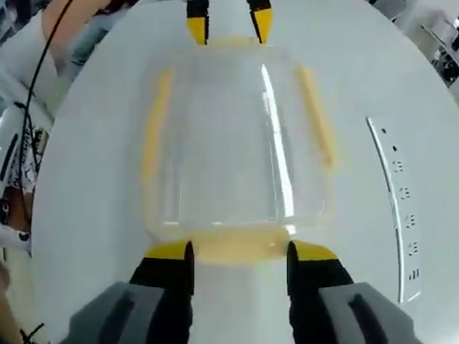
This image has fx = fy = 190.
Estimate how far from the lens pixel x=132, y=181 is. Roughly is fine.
8 in.
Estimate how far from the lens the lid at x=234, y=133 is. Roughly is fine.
9 in.
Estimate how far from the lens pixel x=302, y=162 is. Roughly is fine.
8 in.
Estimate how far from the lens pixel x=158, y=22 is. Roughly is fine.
14 in.
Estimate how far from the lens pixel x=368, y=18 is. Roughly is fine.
17 in.
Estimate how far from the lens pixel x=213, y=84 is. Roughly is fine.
10 in.
